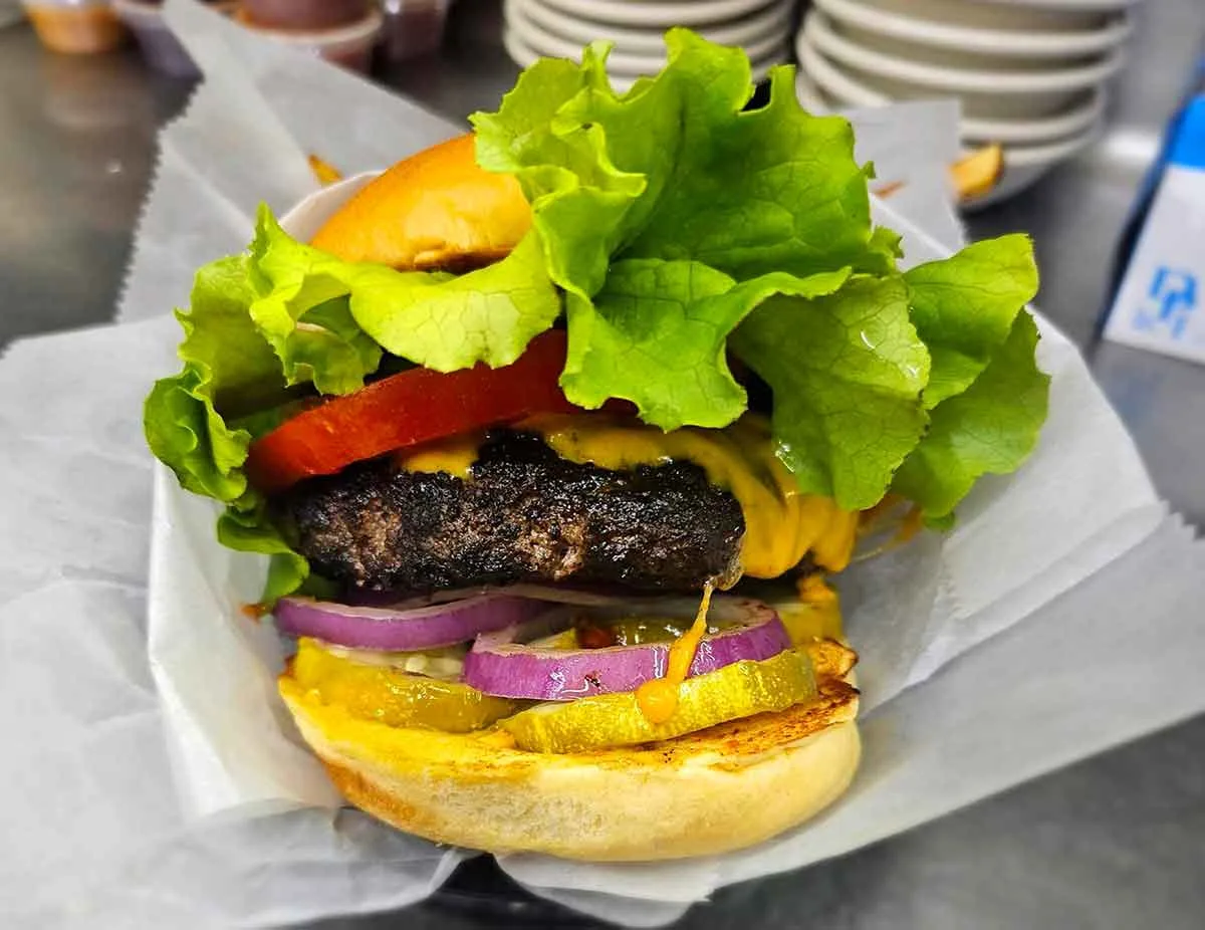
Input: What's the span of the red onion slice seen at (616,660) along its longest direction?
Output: I'd say 63 millimetres.
